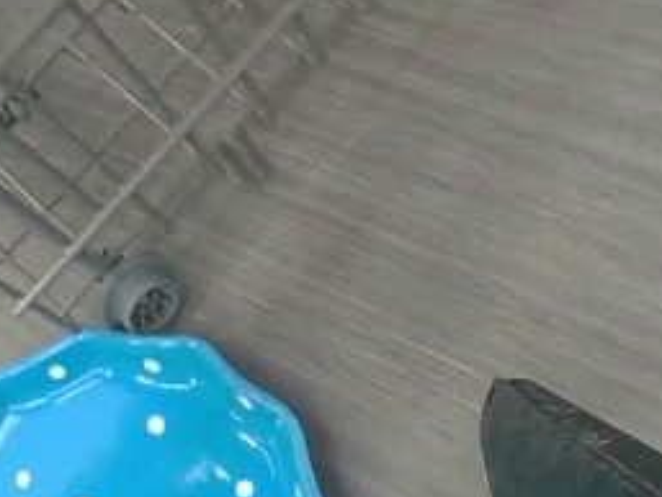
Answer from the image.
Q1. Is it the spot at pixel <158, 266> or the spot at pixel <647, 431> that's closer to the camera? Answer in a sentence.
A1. Pretty sure it's the spot at pixel <647, 431>.

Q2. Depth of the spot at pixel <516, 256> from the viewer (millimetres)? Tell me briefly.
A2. 384mm, roughly.

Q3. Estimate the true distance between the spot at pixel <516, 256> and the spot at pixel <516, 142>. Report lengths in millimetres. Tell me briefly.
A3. Around 47mm.

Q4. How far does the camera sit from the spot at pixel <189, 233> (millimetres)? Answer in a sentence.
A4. Its depth is about 432mm.

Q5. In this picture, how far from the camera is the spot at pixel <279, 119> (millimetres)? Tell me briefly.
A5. 439mm or so.

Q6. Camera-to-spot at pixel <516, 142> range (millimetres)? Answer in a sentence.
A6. I'd say 401mm.

